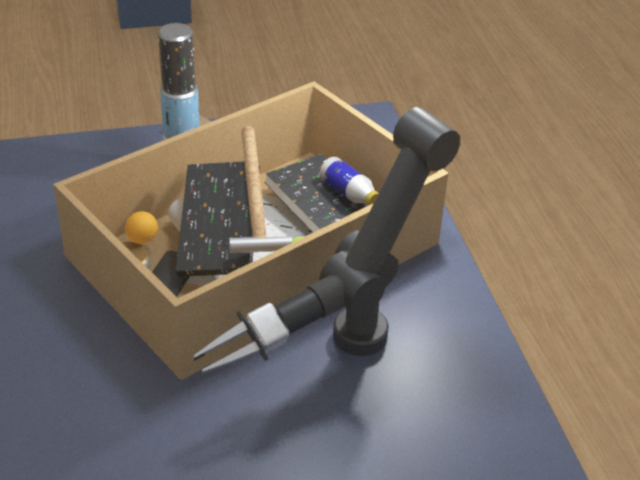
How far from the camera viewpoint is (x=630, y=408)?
2636mm

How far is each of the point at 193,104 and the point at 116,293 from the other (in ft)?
1.416

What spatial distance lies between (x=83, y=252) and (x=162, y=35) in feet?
1.417

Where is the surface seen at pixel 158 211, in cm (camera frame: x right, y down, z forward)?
(-31.9, -5.6, 209.2)

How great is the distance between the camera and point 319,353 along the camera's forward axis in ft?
6.024

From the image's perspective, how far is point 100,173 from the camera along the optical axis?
194.4 cm

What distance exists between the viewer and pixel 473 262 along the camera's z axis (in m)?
2.036

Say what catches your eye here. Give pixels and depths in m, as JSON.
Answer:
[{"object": "hammer", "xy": [255, 205], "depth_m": 1.915}, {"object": "bottle", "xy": [348, 181], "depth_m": 2.045}]

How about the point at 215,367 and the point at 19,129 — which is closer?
the point at 215,367

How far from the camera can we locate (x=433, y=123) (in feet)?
5.417

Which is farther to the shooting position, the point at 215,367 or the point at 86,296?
the point at 86,296

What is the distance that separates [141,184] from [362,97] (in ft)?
5.898

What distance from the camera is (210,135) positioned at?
81.64 inches

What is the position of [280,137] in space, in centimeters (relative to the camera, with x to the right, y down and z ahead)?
(-8.2, -21.4, 220.7)

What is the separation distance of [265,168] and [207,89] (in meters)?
1.561

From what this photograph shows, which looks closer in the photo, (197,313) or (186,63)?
(197,313)

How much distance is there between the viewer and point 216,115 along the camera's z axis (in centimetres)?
359.1

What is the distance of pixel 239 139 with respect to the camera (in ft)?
6.994
